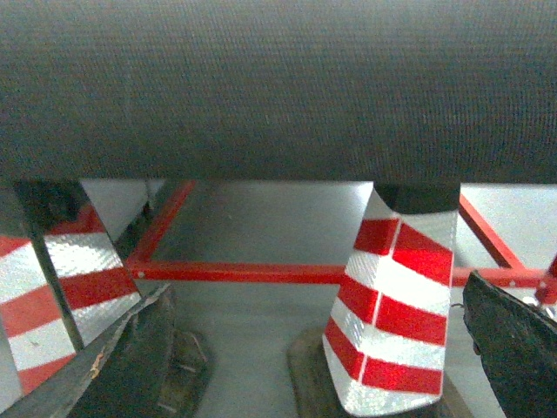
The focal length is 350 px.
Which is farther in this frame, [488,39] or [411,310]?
[411,310]

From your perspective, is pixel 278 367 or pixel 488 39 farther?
pixel 278 367

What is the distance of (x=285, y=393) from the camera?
0.801 metres

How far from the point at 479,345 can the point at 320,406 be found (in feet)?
2.469

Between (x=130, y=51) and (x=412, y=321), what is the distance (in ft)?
1.906

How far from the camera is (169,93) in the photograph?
0.130 meters

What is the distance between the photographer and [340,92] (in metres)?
0.126

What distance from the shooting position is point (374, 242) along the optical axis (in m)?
0.567

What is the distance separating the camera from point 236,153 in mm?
145

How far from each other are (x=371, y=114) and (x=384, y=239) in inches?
16.79

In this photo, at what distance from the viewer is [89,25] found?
0.402 feet

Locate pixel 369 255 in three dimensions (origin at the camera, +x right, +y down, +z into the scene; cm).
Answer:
(13.8, 6.3, 58.4)

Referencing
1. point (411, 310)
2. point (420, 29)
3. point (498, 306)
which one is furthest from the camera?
point (411, 310)

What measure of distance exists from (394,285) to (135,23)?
0.514m

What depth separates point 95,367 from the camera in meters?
0.067

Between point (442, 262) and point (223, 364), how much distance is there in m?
0.585

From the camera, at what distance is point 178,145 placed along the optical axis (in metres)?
0.143

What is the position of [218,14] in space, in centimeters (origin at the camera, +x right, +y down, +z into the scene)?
(-2.3, -7.0, 12.0)

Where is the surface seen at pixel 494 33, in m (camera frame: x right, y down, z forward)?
(0.071, -0.063, 0.119)

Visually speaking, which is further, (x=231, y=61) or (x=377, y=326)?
(x=377, y=326)

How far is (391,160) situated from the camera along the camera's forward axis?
0.142m

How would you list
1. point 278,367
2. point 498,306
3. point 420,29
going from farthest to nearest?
point 278,367
point 420,29
point 498,306
